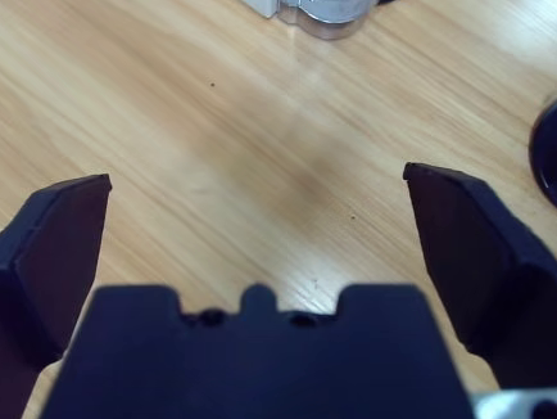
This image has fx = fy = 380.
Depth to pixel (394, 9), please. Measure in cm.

32.6 cm

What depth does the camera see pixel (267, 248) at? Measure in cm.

30.6 cm

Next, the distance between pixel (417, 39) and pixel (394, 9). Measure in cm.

3.3 cm

